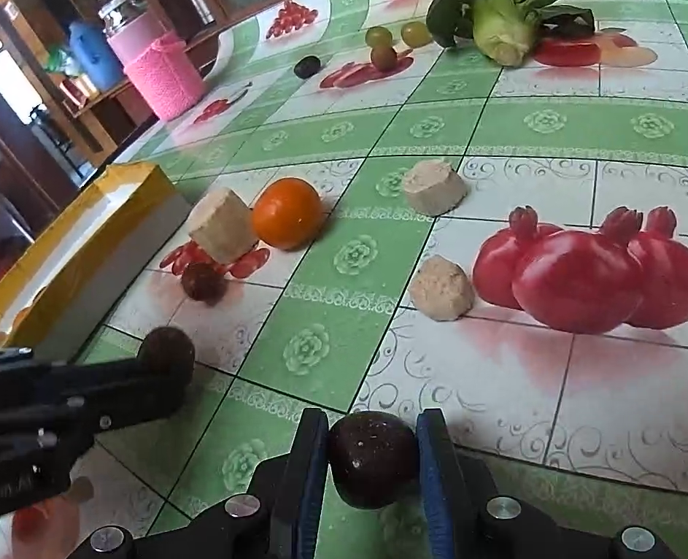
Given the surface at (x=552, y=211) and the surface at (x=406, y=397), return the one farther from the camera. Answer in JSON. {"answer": "surface at (x=552, y=211)"}
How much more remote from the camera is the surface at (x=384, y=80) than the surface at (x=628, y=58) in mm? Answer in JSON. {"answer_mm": 101}
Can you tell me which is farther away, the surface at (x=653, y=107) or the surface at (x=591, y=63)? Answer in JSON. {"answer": "surface at (x=591, y=63)"}
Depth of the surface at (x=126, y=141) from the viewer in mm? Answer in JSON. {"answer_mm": 554}
